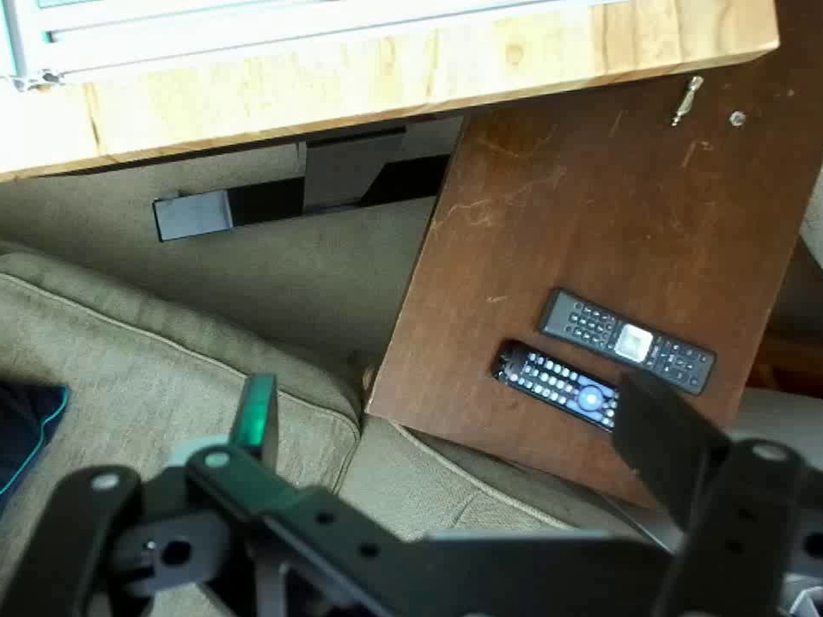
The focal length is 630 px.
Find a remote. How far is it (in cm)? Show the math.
Pixel: (576, 320)
Edge pixels: (546, 308), (708, 375)
Size in pixels = sqrt((708 - 546)^2 + (375 - 308)^2) = 175 px
Actual size ≈ 18.8 cm
Depth = focal length * actual size / size in pixels = 630 * 18.8 / 175 = 67.7 cm
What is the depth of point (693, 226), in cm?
67.9
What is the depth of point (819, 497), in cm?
11.1
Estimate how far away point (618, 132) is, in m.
0.672
